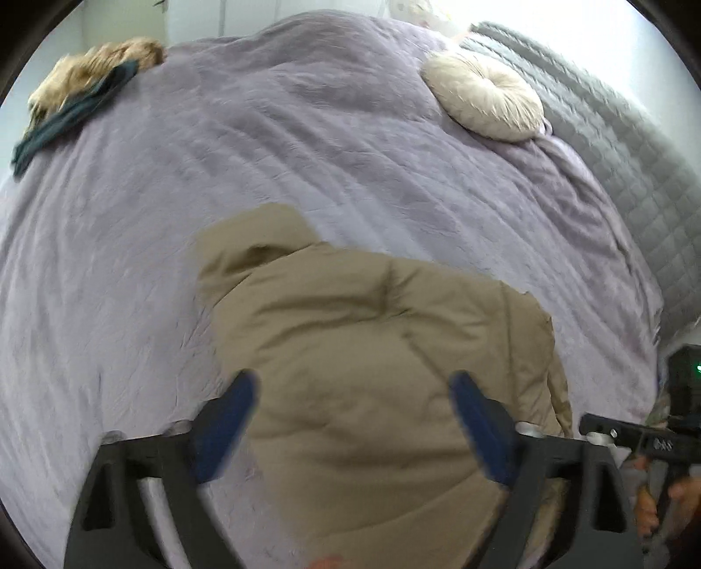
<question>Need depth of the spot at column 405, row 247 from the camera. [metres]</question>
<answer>0.349 m</answer>
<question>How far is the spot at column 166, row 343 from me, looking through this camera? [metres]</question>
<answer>0.218 m</answer>
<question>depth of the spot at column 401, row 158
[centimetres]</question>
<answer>44.2 cm</answer>
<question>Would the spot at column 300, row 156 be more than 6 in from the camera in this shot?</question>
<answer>Yes</answer>
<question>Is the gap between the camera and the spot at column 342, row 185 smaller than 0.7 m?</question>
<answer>Yes</answer>
